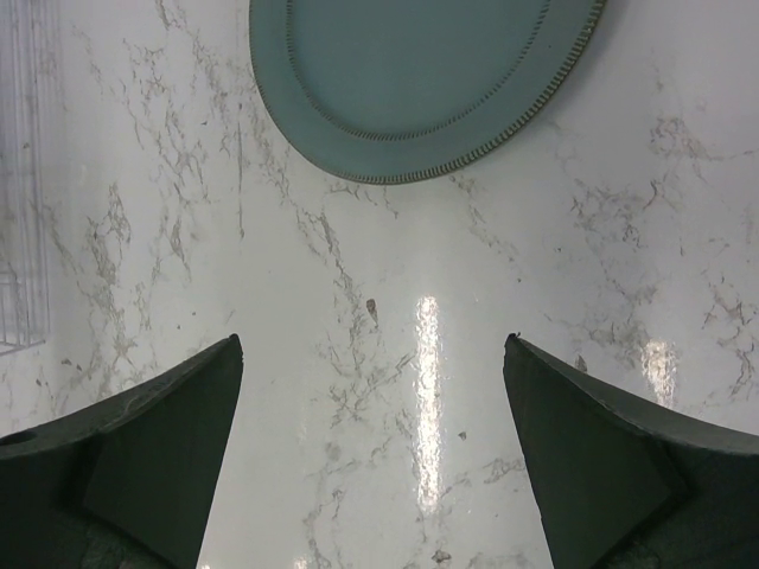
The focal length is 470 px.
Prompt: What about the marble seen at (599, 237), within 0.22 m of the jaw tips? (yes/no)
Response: yes

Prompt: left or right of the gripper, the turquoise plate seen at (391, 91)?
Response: right

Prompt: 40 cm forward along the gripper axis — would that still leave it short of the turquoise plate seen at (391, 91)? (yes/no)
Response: no

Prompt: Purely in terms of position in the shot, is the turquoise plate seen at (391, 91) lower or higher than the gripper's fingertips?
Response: higher

